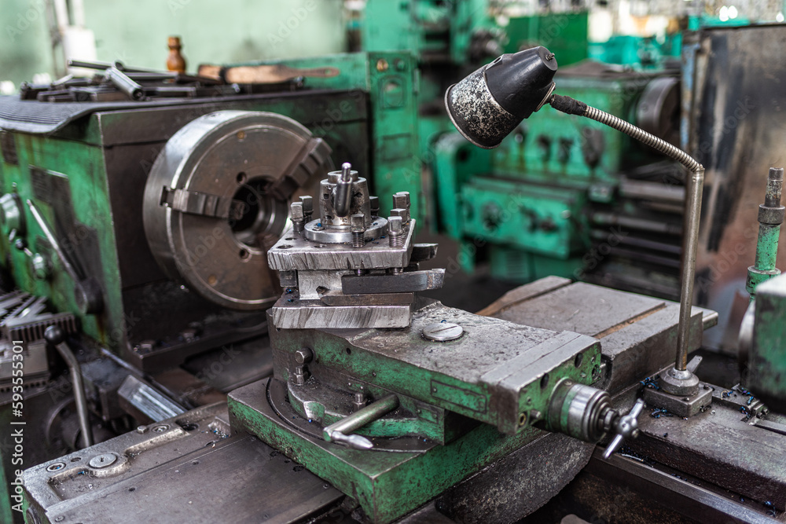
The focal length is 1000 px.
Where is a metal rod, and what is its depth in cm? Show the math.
Location: (688, 265)
Endpoints: (681, 370), (699, 166)
Apparent size = sqrt((699 - 681)^2 + (370 - 166)^2) = 205 px
Physical size ≈ 22.8 cm
Depth = focal length * physical size / apparent size = 1000 * 22.8 / 205 = 111.2 cm
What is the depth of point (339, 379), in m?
1.08
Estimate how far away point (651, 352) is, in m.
1.25
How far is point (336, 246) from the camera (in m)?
1.08
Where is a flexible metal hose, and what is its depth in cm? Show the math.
Location: (624, 127)
Endpoints: (552, 96), (703, 168)
Apparent size = sqrt((703 - 552)^2 + (168 - 96)^2) = 167 px
Physical size ≈ 17.5 cm
Depth = focal length * physical size / apparent size = 1000 * 17.5 / 167 = 104.8 cm
